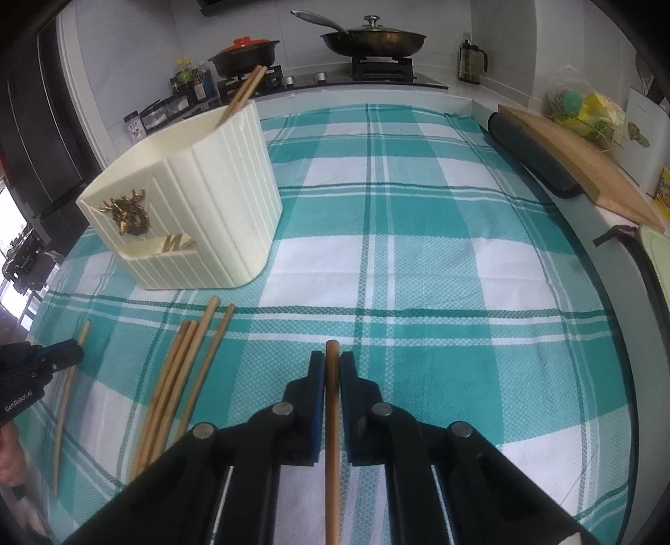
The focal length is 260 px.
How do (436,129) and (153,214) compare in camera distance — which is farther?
(436,129)

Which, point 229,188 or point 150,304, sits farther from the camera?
point 150,304

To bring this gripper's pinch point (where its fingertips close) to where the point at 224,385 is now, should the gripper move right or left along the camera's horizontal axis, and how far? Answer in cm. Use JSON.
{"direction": "left", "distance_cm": 7.4}

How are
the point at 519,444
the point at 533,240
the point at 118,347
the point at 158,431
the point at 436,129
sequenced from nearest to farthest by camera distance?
the point at 519,444 → the point at 158,431 → the point at 118,347 → the point at 533,240 → the point at 436,129

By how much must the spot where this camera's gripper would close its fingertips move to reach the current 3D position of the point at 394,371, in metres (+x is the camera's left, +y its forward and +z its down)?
(-0.039, 0.024, 0.015)

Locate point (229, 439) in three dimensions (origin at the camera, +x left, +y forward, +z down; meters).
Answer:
(0.029, 0.061, 0.043)

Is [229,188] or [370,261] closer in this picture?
[229,188]

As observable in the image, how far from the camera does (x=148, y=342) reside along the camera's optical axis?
0.18 meters

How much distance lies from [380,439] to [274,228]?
21.3 cm

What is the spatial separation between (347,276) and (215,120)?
0.650 feet

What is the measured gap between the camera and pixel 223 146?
13.4 centimetres

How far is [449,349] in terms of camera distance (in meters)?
0.16

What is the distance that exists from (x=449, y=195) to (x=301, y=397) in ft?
0.86

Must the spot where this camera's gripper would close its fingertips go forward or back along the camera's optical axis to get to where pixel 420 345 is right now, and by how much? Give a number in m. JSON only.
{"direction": "forward", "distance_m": 0.032}

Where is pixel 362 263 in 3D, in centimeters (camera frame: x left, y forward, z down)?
(-2.6, 20.7, -2.1)

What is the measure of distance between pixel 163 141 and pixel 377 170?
0.26 metres

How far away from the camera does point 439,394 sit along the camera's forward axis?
0.14 m

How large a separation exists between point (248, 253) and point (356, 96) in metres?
0.48

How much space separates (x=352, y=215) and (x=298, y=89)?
0.52 m

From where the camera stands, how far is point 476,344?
154mm

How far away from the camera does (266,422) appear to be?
0.218 ft

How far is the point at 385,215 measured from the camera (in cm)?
24.0

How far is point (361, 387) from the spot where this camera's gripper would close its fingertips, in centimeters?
4.2

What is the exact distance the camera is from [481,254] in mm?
198

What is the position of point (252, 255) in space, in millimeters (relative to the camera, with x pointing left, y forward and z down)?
(62, 197, -27)

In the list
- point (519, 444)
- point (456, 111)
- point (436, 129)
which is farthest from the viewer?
point (456, 111)

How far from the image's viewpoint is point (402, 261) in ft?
0.67
